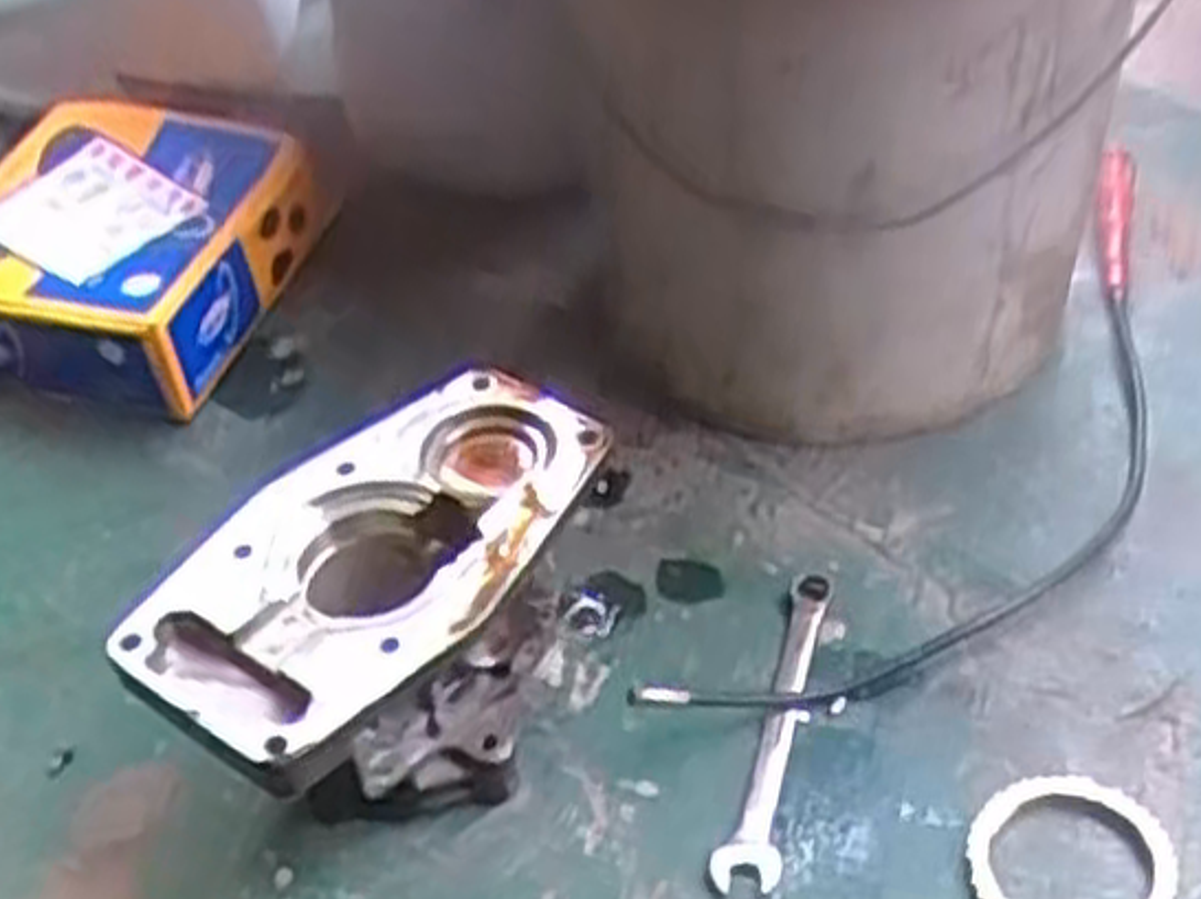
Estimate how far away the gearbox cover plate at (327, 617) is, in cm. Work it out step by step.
Opposite edges: (467, 368), (330, 815)
True span parallel to the image plane ≈ 19.4 cm
Span in pixels = √((467 - 330)² + (815 - 368)²) = 468 px
Focal length ≈ 1580 px
Depth = focal length · true span / span in pixels = 1580 · 19.4 / 468 = 65.5 cm
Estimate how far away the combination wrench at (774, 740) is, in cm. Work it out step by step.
Opposite edges: (809, 572), (728, 895)
True span parallel to the image plane ≈ 14.4 cm
Span in pixels = √((809 - 728)² + (895 - 572)²) = 333 px
Depth = focal length · true span / span in pixels = 1580 · 14.4 / 333 = 68.3 cm
